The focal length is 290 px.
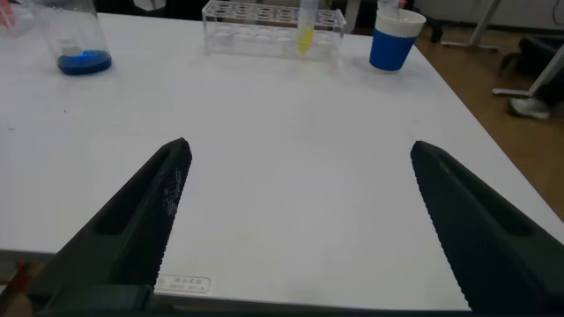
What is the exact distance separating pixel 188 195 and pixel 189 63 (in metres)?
0.288

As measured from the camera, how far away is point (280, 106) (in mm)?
406

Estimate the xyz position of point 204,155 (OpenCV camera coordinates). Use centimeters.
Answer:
(-8.5, -0.7, 32.4)

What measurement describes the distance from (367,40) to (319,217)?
489mm

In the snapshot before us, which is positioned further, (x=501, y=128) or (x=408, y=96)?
(x=501, y=128)

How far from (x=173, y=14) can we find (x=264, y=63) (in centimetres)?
74.4

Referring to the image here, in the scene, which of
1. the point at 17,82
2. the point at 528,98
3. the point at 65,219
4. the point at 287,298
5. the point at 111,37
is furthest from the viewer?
the point at 528,98

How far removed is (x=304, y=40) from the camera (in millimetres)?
499

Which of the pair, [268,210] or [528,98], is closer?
[268,210]

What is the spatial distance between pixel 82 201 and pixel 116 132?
0.103 meters

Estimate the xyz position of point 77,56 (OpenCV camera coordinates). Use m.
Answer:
(-0.289, -0.149, 0.403)

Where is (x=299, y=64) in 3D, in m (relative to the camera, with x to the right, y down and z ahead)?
(0.034, -0.171, 0.504)

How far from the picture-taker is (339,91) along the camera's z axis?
0.451 m

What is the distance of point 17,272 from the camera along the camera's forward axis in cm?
87.4

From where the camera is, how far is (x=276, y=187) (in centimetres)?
29.8

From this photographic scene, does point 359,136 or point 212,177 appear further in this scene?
point 359,136

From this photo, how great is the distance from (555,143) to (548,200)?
0.585m

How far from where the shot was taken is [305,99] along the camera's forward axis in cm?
42.4

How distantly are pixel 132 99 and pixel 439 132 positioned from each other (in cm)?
42.4

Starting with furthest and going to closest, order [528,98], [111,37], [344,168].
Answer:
[528,98], [111,37], [344,168]

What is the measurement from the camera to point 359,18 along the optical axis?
291.5cm

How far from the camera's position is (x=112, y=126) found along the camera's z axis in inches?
13.66

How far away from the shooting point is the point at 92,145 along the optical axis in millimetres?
320
